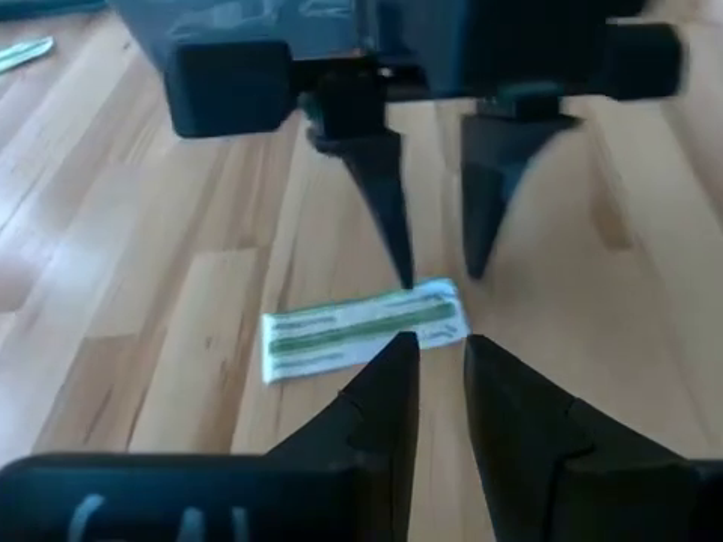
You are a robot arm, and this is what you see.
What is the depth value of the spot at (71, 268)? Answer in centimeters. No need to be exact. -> 28
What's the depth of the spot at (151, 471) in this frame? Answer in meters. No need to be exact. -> 0.04
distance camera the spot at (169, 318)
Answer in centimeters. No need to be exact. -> 25
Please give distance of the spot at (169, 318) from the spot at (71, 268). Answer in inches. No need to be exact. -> 3
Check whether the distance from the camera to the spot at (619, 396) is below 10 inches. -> Yes.
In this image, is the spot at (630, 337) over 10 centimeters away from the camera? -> Yes.
